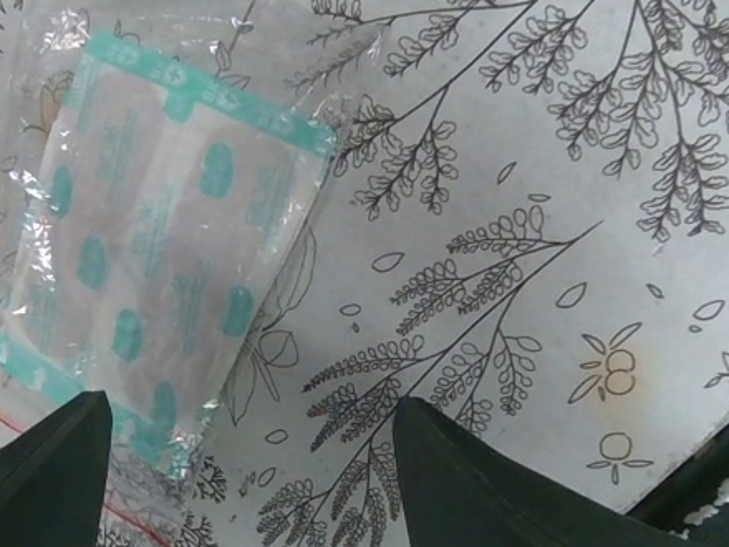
Question: Where along the depth axis is the spot at pixel (438,98), counting from the camera, in mm? Number only.
Answer: 149

Question: From the camera, how far is the spot at pixel (292,343), in mm? Number only.
Answer: 159

Question: Work out whether the spot at pixel (473,443) or the spot at pixel (537,70) is the more distant one.
Answer: spot at pixel (537,70)

Question: Depth of the spot at pixel (216,387) from the viewer, in mm? Number only.
Answer: 164

Question: Quick one: the spot at pixel (569,496) nearer the lens than the spot at pixel (308,19)? (yes/no)
Answer: Yes.

Question: Any idea how far the spot at pixel (292,343) is from the spot at pixel (569,496), in mm? Number only.
Answer: 78

